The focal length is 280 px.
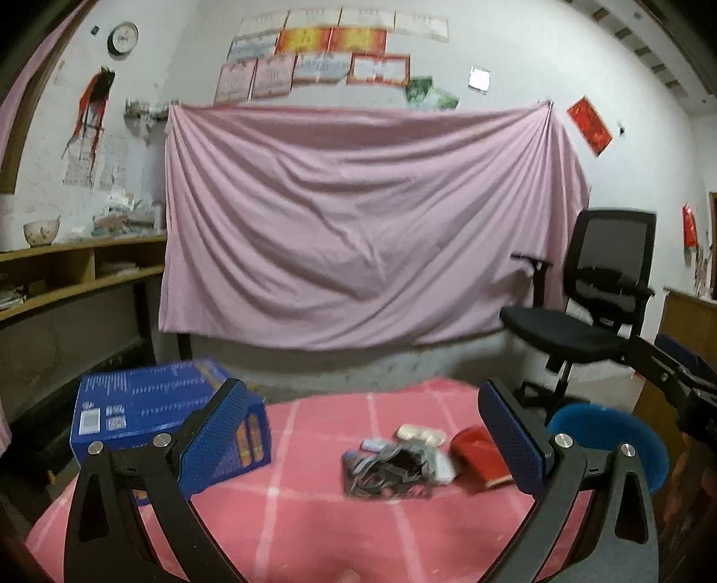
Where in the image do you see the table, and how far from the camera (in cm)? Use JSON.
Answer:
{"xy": [314, 529], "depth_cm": 15.5}

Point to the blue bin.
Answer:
(605, 435)

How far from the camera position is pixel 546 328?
0.736 m

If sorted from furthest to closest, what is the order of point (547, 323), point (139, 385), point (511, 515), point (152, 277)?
point (152, 277) > point (547, 323) > point (139, 385) > point (511, 515)

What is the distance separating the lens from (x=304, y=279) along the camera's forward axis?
1.060 meters

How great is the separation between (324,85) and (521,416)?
133.7 cm

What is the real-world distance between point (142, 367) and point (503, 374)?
1887 millimetres

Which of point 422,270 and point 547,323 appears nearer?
point 547,323

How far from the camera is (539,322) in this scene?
2.607ft

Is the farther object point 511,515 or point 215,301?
point 215,301

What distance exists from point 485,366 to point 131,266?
1.610 meters

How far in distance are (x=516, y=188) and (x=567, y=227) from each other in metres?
0.304

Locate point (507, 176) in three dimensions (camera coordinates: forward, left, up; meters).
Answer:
(0.996, -0.656, 0.561)

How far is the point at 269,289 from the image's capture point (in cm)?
104.6

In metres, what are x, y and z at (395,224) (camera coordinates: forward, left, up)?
(1.035, -0.141, 0.307)

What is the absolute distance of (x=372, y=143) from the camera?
960 mm

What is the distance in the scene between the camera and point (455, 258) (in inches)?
42.18

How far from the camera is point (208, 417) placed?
0.244ft

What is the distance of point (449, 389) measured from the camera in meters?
0.413
